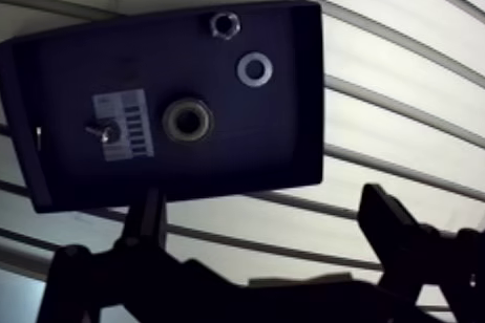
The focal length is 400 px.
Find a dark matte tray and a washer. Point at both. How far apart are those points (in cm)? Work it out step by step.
Dark matte tray: at (153, 52), depth ≈ 25.8 cm
Washer: at (254, 57), depth ≈ 25.7 cm
Difference in the image plane ≈ 6.6 cm
Depth difference = 25.8 − 25.7 = 0.1 cm
Distance = √(difference in the image plane² + depth difference²) = √(6.6² + 0.1²) = 6.6 cm
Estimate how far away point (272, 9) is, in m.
0.247
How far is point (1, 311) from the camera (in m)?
0.349
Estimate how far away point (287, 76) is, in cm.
26.6
